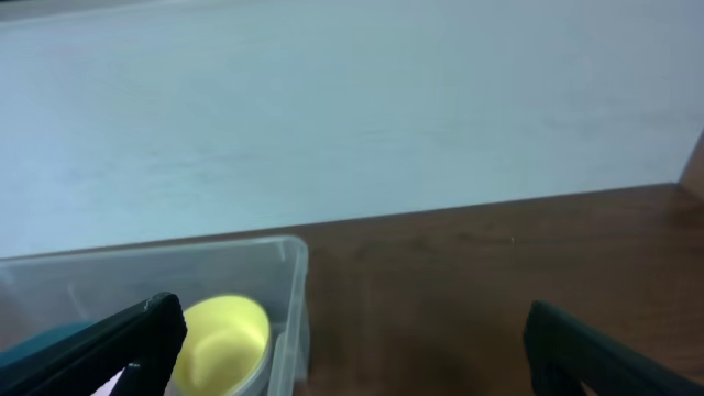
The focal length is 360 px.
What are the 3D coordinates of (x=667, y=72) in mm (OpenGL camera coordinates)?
(457, 179, -508)

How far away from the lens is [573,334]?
7.5 centimetres

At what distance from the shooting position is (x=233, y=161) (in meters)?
0.54

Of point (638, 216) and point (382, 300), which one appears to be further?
point (638, 216)

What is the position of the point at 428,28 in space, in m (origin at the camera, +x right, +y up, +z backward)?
(0.100, 0.212, -0.447)

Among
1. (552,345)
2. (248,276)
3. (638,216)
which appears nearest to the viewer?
(552,345)

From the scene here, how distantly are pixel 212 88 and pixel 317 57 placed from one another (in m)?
0.15

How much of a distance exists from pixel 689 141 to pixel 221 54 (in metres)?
0.72

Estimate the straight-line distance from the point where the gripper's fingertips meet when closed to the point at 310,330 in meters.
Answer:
0.37

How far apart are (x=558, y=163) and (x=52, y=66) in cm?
74.2

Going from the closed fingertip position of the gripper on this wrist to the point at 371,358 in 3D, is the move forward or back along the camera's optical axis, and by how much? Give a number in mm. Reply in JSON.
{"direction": "forward", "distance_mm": 309}

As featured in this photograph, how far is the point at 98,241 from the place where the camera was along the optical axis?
0.63 meters

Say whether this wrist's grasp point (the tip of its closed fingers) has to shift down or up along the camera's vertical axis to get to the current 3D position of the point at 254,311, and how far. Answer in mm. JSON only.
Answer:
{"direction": "down", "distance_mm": 90}

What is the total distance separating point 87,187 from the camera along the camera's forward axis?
0.56 meters

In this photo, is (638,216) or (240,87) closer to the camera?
(240,87)

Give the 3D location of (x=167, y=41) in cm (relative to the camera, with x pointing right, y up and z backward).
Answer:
(-22.4, 19.2, -43.8)

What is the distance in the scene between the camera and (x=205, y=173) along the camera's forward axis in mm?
547

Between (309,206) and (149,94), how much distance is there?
0.924ft

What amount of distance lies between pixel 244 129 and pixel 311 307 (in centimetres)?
26.4

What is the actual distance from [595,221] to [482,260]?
20.3cm

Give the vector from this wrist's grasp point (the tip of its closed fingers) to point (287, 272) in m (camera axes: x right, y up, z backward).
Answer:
(-0.068, -0.050, -0.306)

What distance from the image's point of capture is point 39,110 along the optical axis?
48.9cm

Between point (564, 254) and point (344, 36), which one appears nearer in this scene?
point (344, 36)

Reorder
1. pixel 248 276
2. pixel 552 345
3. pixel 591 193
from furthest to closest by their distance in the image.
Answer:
1. pixel 591 193
2. pixel 248 276
3. pixel 552 345

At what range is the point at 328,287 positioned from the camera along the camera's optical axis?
498 millimetres

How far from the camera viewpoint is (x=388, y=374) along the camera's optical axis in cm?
38.5

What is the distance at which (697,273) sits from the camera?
449mm
